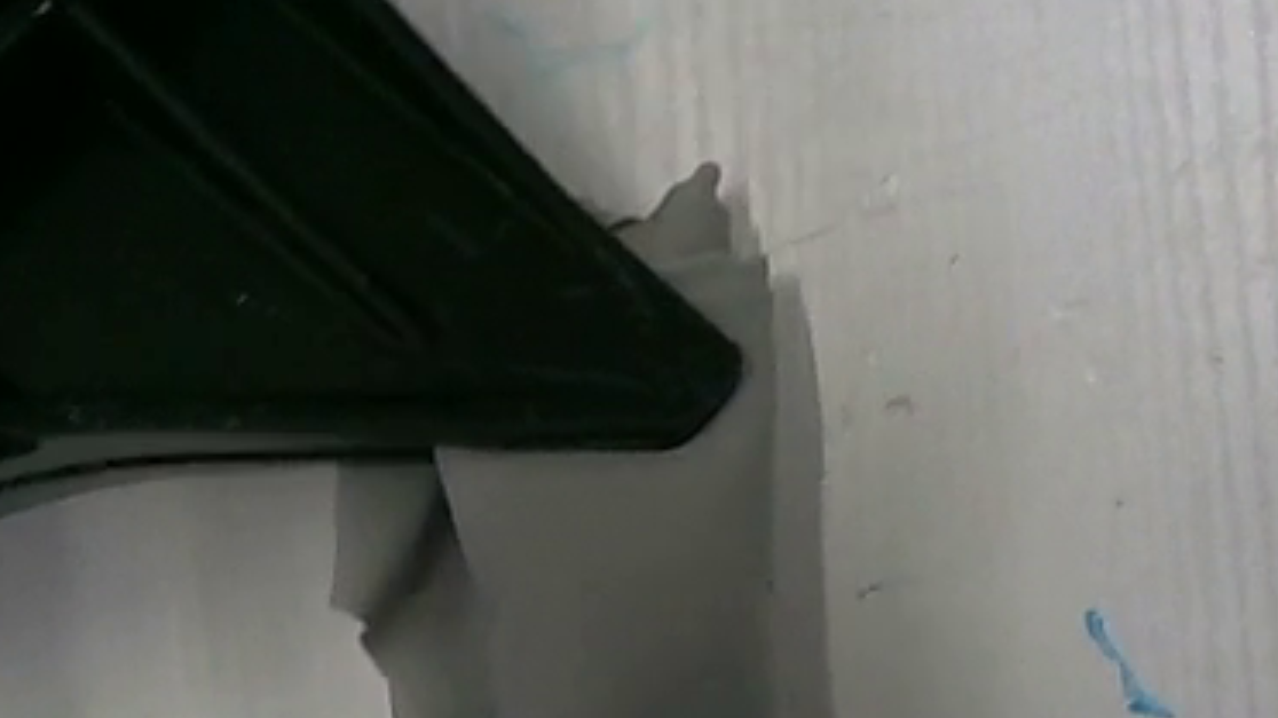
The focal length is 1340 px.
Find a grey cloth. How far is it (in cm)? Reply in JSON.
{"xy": [561, 609], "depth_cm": 16.7}
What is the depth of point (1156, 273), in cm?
16.1
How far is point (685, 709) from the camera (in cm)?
17.2
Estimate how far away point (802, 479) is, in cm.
17.5
